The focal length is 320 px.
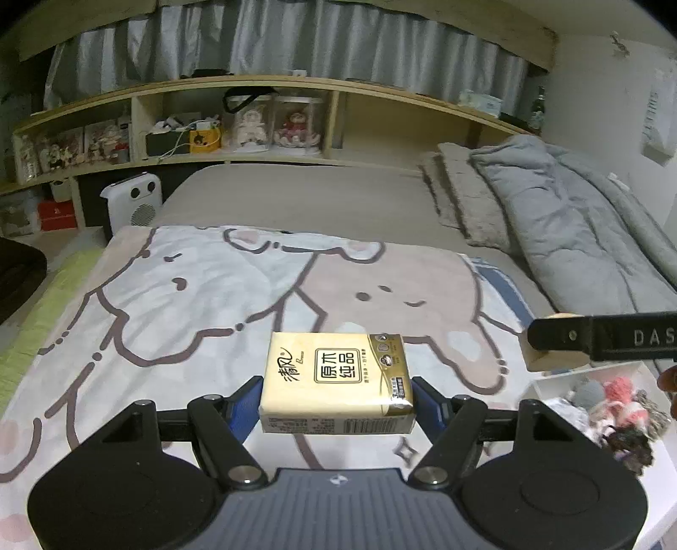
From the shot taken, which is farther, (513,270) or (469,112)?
(469,112)

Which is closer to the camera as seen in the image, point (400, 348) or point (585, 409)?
point (400, 348)

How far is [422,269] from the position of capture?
55.3cm

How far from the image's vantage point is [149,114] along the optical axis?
856 mm

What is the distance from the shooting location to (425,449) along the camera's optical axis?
297 mm

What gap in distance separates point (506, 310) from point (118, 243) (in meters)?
0.70

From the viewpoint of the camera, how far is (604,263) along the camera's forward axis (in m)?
0.52

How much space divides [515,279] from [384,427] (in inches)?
26.13

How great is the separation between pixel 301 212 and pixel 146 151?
763 mm

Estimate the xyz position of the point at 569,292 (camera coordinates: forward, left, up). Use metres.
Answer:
(0.530, -0.487, 0.034)

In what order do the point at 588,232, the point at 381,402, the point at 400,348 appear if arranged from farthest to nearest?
the point at 588,232, the point at 400,348, the point at 381,402

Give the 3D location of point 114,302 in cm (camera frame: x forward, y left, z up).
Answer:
(36.6, 31.6, 0.8)

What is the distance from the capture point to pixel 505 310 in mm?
487

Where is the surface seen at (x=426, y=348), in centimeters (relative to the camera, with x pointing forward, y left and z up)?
(41.3, -12.1, -5.4)

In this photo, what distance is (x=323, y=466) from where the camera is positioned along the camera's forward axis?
0.873 feet

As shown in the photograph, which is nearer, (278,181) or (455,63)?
(278,181)

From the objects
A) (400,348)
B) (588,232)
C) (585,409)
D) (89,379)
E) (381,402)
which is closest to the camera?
(381,402)

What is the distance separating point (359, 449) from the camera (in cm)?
28.7

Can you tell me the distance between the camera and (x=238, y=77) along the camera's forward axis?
76.2 centimetres

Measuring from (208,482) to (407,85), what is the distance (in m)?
1.43

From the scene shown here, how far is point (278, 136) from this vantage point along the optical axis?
39.55 inches

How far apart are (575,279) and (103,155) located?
1.57m

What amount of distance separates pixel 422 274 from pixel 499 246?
14.86 inches
